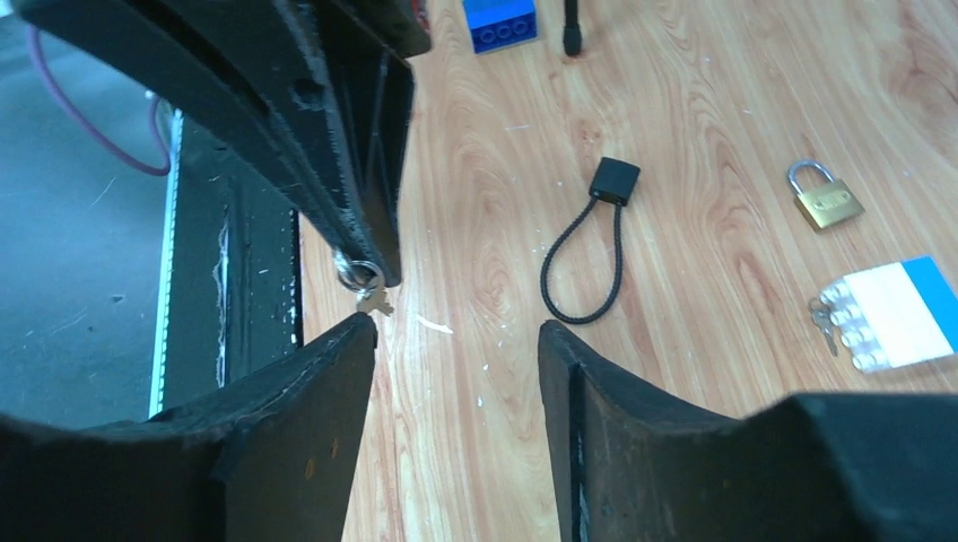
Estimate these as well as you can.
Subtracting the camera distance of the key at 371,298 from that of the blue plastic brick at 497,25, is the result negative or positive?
Positive
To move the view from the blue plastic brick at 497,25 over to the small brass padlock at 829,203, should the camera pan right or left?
Right
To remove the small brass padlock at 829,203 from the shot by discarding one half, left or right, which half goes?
Right
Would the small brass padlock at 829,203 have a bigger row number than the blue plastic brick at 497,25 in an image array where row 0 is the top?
Yes
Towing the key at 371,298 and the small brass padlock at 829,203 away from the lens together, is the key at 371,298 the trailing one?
Yes
